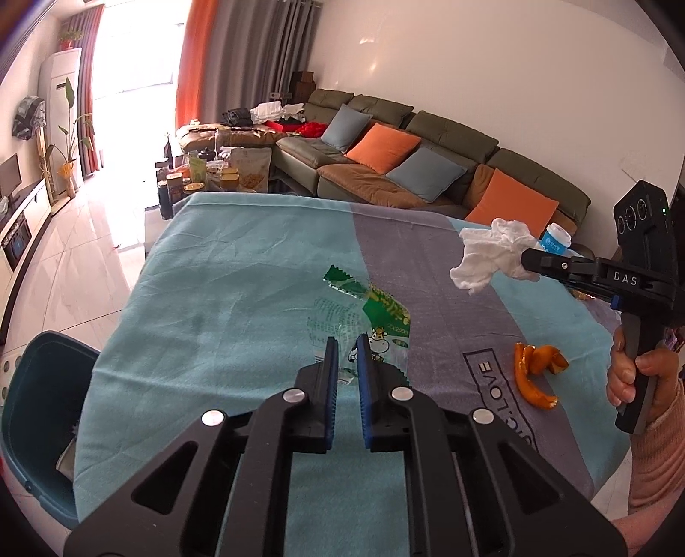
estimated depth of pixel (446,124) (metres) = 1.37
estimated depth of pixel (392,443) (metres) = 0.06
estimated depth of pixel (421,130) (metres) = 1.49
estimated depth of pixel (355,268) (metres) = 0.22
